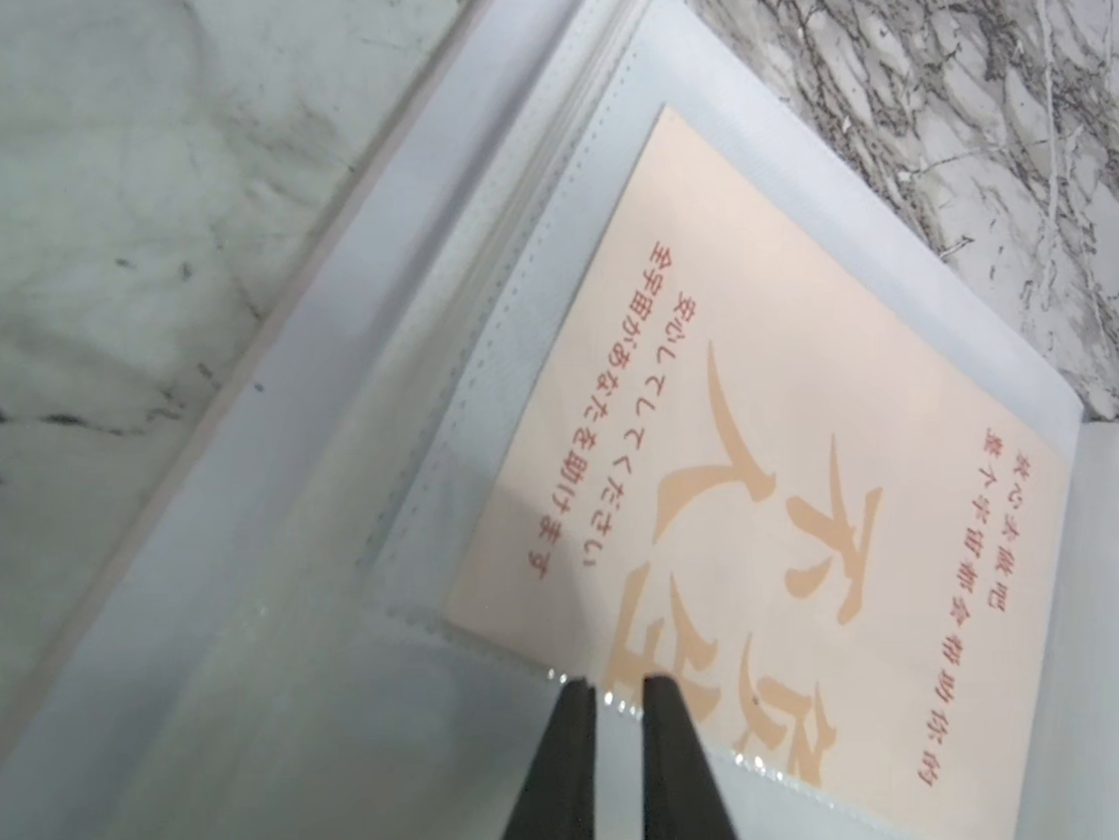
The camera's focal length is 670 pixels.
What's the actual width across the cream card seen at (770, 519)? -> A gripper closing on the cream card seen at (770, 519) needs an opening of about 9.1 centimeters.
How far is the cream card seen at (770, 519) from where the picture was taken? -> Relative to the camera, the cream card seen at (770, 519) sits at a depth of 12.9 centimeters.
